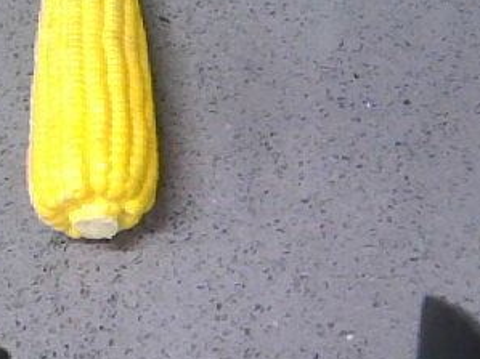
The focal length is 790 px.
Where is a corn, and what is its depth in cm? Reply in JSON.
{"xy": [92, 156], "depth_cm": 29.6}
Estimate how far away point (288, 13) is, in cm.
39.7
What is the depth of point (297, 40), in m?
0.386
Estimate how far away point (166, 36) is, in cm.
39.1
